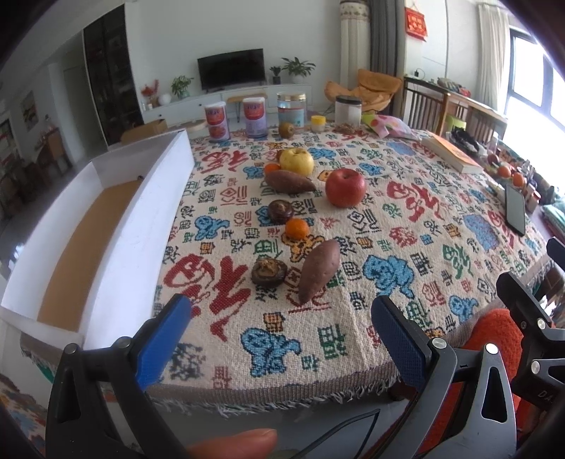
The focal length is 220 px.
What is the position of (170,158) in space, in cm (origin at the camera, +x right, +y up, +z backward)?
(-19.9, 13.8, -34.3)

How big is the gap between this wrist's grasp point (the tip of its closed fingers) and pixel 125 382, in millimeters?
101

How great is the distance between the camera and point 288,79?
239.4 cm

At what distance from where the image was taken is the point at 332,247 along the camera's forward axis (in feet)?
0.82

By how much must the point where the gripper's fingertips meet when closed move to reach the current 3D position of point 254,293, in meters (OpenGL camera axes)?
(-0.029, -0.036, -0.121)

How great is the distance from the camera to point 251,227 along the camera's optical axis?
333mm

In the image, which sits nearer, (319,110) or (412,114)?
(412,114)

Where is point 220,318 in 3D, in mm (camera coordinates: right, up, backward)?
(-68, -96, -229)

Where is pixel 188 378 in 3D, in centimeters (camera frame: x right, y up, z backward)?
(-9.5, -15.1, -17.7)

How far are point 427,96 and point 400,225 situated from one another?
2.24m

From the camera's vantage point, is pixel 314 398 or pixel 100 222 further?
pixel 100 222

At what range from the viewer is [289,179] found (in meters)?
0.37

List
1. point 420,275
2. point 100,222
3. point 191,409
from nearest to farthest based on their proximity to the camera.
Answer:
1. point 191,409
2. point 420,275
3. point 100,222

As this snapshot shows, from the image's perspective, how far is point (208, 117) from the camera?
54.7 cm

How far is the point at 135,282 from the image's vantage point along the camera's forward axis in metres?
0.21

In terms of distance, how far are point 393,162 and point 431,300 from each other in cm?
37.3

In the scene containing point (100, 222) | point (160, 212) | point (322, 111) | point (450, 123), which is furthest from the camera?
point (322, 111)

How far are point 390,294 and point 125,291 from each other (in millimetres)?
305

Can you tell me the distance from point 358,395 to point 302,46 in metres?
3.28

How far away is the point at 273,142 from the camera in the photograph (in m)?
0.57

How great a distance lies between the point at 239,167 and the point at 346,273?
34.0 centimetres

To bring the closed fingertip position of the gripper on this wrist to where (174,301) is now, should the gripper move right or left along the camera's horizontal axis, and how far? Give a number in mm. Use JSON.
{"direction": "left", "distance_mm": 53}

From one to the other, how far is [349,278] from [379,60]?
9.697 ft

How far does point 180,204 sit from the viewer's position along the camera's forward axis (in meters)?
0.39

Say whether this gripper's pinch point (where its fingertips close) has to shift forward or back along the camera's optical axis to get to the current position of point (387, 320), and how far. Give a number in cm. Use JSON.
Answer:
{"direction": "back", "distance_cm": 4.1}

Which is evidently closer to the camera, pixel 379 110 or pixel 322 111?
pixel 379 110

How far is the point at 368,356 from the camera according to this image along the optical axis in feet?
0.61
